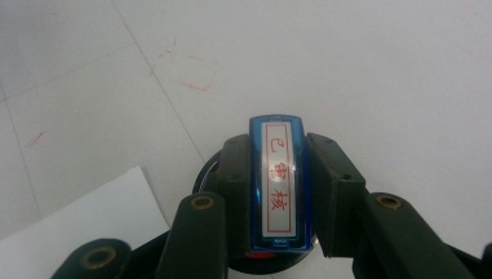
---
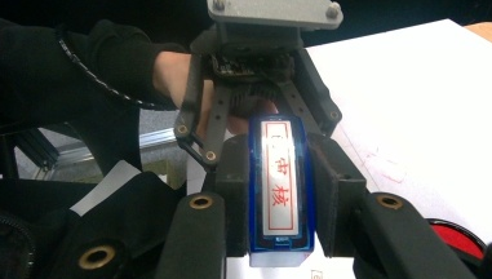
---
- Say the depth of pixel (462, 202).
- 26.1 centimetres
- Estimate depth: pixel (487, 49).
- 42.8 centimetres
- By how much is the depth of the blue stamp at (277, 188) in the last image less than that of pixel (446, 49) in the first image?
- 11.1 centimetres
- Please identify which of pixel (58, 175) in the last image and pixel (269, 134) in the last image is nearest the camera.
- Pixel (269, 134) in the last image
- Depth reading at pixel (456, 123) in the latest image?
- 33.2 centimetres
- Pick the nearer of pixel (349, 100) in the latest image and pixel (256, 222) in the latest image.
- Pixel (256, 222) in the latest image
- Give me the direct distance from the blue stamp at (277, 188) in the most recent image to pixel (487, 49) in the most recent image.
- 52.7 centimetres
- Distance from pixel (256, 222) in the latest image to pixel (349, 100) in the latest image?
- 34.8 centimetres
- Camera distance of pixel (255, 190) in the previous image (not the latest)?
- 8.3 centimetres
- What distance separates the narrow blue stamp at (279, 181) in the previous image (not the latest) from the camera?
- 8.3 centimetres
